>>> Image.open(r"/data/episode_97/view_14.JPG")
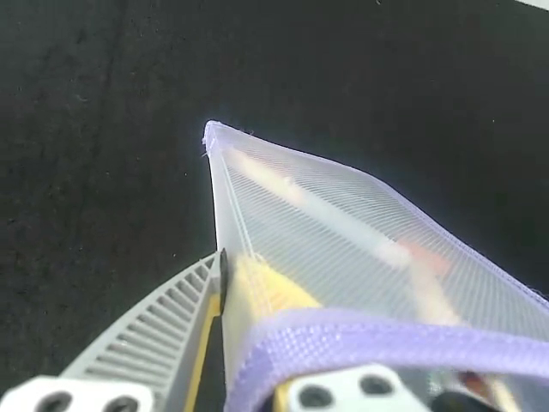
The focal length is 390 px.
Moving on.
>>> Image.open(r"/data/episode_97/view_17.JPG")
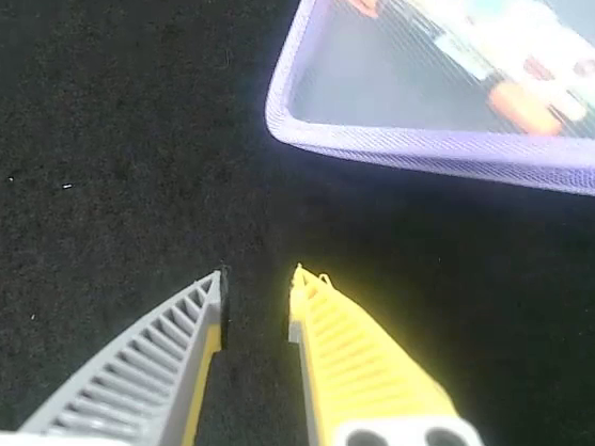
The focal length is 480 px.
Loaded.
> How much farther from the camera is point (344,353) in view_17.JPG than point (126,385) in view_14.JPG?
1.1 inches
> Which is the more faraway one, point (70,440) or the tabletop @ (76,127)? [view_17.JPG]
The tabletop @ (76,127)
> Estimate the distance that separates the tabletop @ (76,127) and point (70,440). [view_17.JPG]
About 7.7 inches
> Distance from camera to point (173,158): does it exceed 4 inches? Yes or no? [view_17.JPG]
Yes
